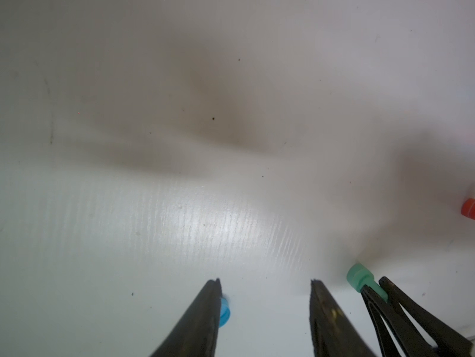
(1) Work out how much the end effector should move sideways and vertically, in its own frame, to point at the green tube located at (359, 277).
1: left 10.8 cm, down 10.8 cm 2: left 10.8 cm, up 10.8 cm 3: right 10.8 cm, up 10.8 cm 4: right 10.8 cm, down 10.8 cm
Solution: 4
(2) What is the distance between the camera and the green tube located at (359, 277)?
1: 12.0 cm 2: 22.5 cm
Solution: 2
